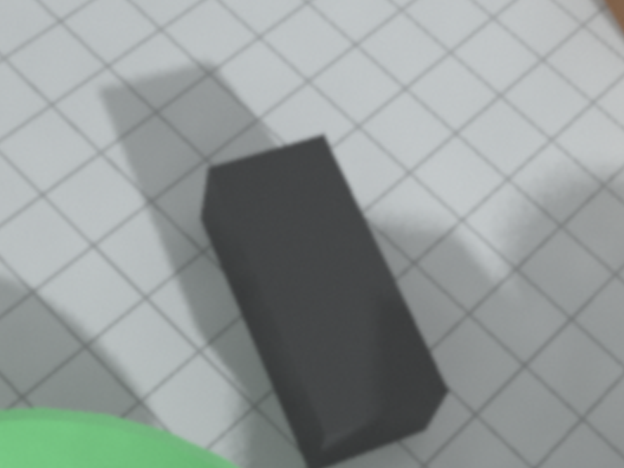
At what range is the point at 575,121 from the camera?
0.477 metres

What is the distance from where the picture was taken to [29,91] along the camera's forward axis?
0.453m

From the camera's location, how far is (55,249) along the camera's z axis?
42.7cm

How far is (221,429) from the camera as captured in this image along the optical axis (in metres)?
0.408

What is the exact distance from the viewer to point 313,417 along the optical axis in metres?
0.384

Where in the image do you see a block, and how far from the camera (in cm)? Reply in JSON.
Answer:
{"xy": [320, 303], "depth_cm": 39.6}

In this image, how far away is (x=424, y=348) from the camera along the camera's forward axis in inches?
15.50

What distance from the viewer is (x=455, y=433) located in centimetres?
41.7

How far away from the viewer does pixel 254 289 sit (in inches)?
15.86
